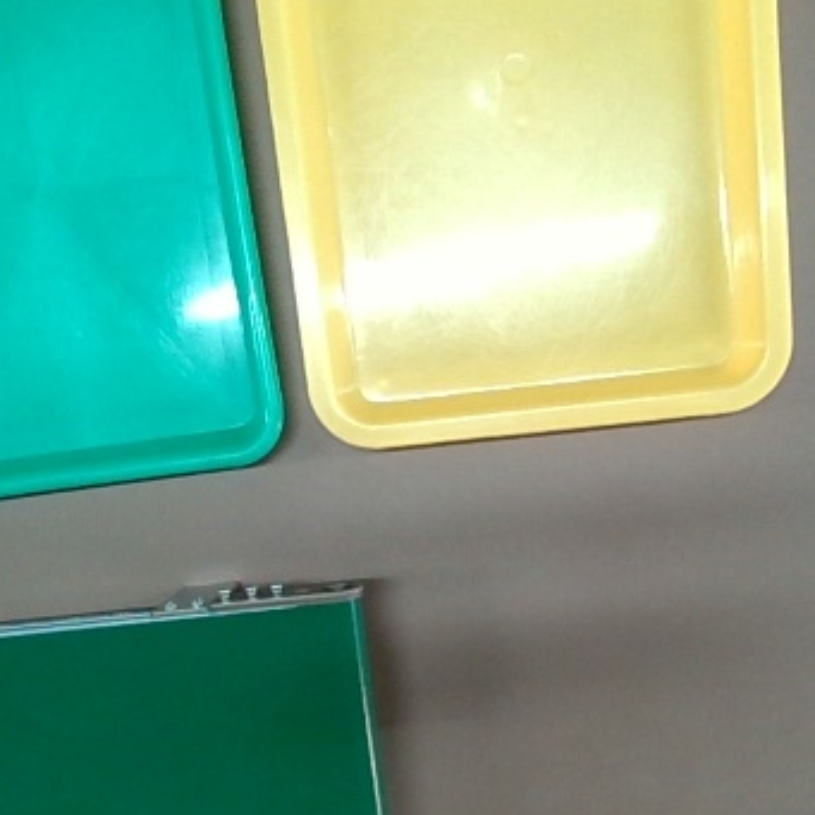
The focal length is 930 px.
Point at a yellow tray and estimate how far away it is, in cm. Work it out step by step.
Position in the image: (531, 146)
Opposite edges: (286, 203), (783, 181)
Apparent size = sqrt((783 - 286)^2 + (203 - 181)^2) = 497 px
Real size: about 26.4 cm
Distance from the camera = focal length * real size / apparent size = 930 * 26.4 / 497 = 49.4 cm
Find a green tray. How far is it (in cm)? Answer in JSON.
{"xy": [15, 142], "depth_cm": 52.7}
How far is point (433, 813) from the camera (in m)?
0.586
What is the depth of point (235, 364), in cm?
54.2
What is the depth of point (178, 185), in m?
0.525
